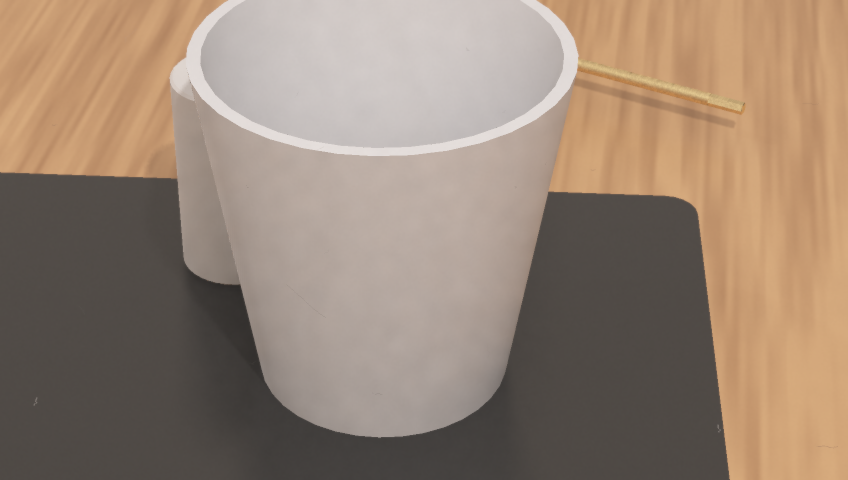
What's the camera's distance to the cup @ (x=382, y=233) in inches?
~15.1 in.
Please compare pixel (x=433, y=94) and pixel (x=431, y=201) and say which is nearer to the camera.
Pixel (x=431, y=201).
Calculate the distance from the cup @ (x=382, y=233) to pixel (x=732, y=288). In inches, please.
~4.9 in.
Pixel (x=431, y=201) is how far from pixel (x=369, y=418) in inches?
~2.6 in.
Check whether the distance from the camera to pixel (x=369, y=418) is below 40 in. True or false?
True.
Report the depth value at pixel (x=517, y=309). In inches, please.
~16.8 in.
